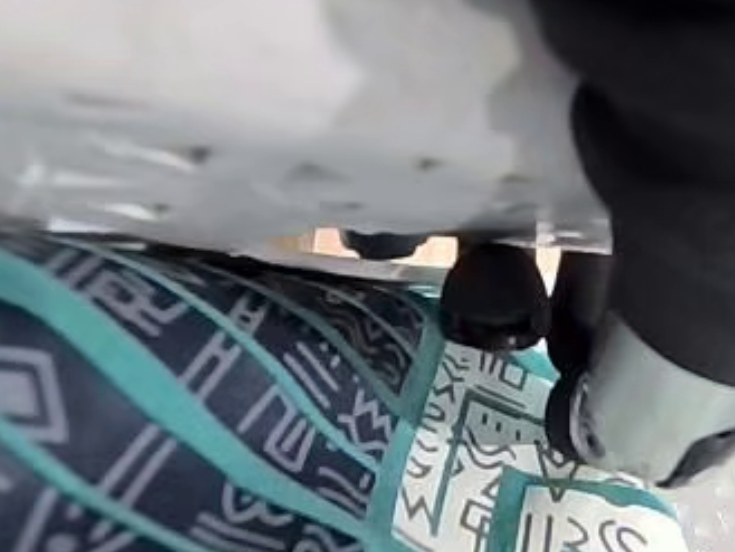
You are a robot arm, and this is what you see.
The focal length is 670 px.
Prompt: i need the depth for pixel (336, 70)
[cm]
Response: 6.5 cm

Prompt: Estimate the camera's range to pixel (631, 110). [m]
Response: 0.056 m

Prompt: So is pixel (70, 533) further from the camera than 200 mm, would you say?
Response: no

